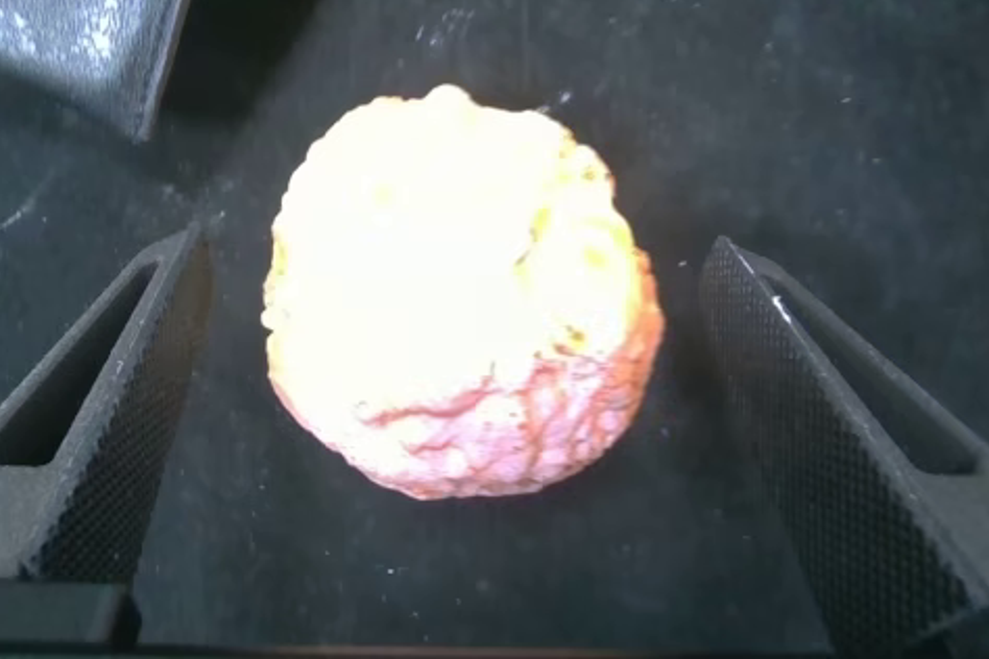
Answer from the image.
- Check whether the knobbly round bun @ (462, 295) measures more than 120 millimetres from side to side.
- No
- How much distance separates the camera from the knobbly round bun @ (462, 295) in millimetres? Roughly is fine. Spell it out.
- One hundred four millimetres
